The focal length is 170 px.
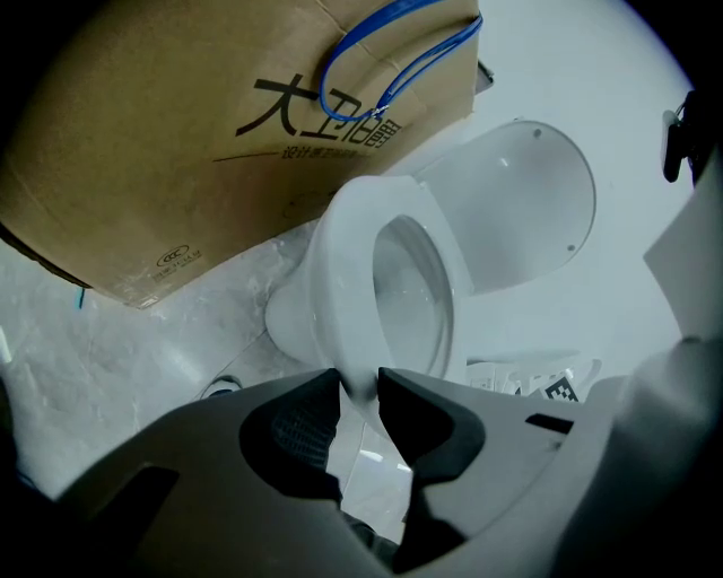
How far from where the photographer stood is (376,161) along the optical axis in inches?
17.11

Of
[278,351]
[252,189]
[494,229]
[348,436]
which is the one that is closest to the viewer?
[252,189]

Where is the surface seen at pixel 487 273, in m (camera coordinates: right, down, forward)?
(0.336, -0.035, 0.395)

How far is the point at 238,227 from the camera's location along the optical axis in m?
0.307

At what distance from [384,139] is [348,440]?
94.6 centimetres

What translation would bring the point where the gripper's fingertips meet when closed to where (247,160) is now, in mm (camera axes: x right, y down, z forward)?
(-152, -214, 54)

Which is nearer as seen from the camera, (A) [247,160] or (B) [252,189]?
(A) [247,160]

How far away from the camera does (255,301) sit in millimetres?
449

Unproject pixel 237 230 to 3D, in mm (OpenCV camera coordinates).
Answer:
(-270, -123, 316)

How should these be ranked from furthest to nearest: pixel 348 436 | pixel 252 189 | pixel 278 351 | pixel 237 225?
pixel 348 436 > pixel 278 351 > pixel 237 225 > pixel 252 189

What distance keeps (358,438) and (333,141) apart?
0.895 m

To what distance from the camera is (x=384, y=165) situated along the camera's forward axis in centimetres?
49.5

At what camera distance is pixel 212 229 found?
0.241m

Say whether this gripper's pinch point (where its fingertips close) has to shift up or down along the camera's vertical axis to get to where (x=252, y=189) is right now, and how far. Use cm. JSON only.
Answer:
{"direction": "up", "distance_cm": 21.2}

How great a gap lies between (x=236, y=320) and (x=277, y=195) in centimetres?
33.9

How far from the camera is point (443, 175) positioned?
328 mm

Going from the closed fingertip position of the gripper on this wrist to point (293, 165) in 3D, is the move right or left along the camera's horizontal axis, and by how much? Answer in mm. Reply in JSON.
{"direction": "left", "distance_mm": 122}

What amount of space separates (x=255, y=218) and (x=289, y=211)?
4.38 inches

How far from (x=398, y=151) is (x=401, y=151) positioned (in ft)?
0.088

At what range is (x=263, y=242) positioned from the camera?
19.66 inches

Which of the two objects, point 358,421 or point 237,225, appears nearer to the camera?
point 237,225

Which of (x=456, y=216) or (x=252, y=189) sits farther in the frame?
(x=456, y=216)

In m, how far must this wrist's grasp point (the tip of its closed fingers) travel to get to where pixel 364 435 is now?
0.702

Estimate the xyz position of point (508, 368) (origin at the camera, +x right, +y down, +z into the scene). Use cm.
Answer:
(76.8, 42.6, 67.5)

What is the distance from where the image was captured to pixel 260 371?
398 millimetres

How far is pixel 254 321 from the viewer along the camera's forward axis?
433 mm

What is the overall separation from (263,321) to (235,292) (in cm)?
11.4
